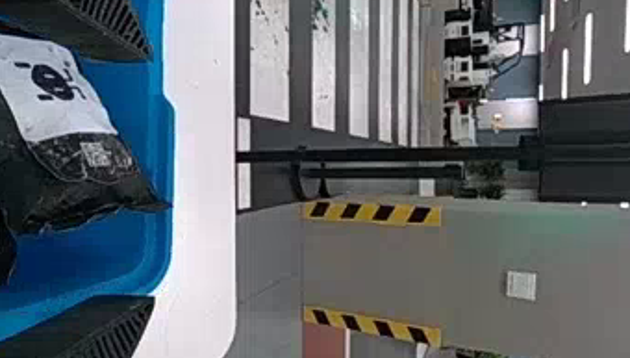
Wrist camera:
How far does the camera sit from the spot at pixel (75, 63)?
About 0.8 ft.

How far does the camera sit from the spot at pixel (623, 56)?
About 15.5 ft.

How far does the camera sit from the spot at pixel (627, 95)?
About 4.1 ft.

